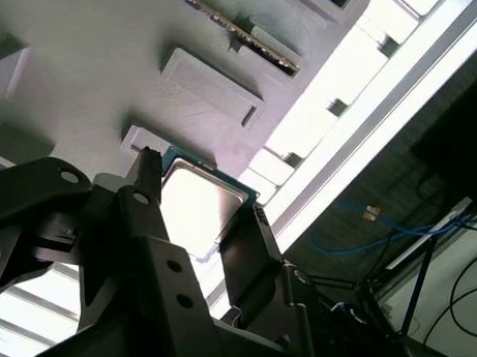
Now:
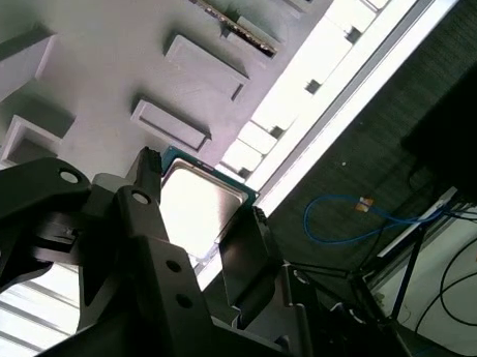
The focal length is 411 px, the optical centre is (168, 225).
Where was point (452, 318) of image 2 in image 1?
[462, 330]
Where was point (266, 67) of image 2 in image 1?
[284, 87]
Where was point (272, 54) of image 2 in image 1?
[293, 72]
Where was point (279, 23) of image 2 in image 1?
[301, 33]
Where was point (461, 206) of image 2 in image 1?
[473, 216]
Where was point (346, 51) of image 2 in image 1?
[379, 66]
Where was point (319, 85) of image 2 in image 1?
[345, 106]
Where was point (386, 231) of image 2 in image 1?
[394, 240]
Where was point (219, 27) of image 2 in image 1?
[228, 38]
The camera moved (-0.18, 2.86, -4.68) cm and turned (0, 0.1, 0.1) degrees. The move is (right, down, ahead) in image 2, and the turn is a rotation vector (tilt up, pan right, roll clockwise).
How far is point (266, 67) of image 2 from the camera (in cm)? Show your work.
Same point in image 1: (284, 87)
Lens distortion: small
Corrected for the turn = (284, 87) rotated by (0, -0.1, -0.1) degrees = (283, 87)
Shift in y = 87 - 67 = 20 px
Pixels from centre = 87 - 225 = -138 px
Depth = (focal length * move down - pixels from centre * move ahead) / shift = (411 * 2.86 - (-138) * (-4.68)) / 20 = (1175.46 - 645.84) / 20 = 529.62 / 20 = 26.5 cm
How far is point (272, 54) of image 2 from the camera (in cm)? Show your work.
Same point in image 1: (293, 72)
Lens distortion: small
Corrected for the turn = (293, 72) rotated by (0, -0.1, -0.1) degrees = (292, 72)
Shift in x = 292 - 272 = 20 px
Pixels from centre = 292 - 168 = 124 px
Depth = (focal length * move right - pixels from centre * move ahead) / shift = (411 * (-0.18) - 124 * (-4.68)) / 20 = (-73.98 - (-580.32)) / 20 = 506.34 / 20 = 25.3 cm
